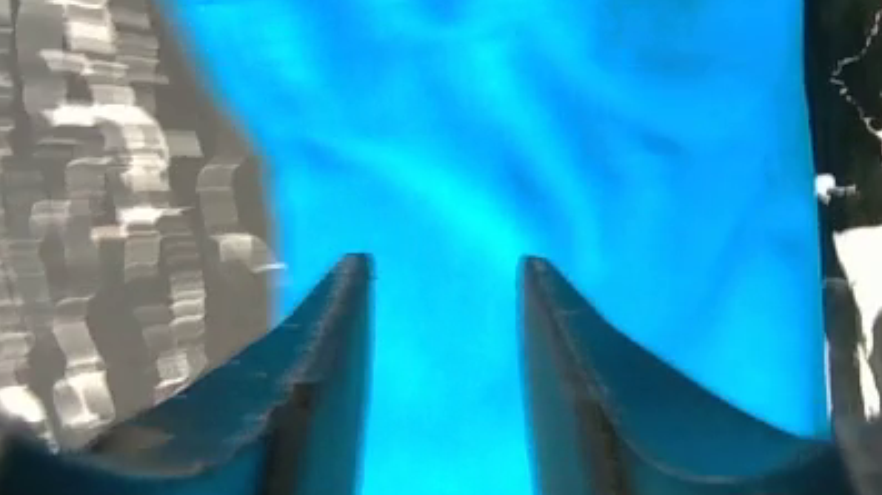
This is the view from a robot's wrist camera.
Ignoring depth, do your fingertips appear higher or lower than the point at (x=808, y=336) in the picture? In the picture, the fingertips appear higher than the point at (x=808, y=336).
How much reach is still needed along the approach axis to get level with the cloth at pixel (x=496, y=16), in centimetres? 8.0 cm from the fingertips.
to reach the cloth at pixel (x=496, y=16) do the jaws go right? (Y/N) Y.
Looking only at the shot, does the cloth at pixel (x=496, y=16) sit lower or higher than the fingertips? In the shot, the cloth at pixel (x=496, y=16) appears higher than the fingertips.
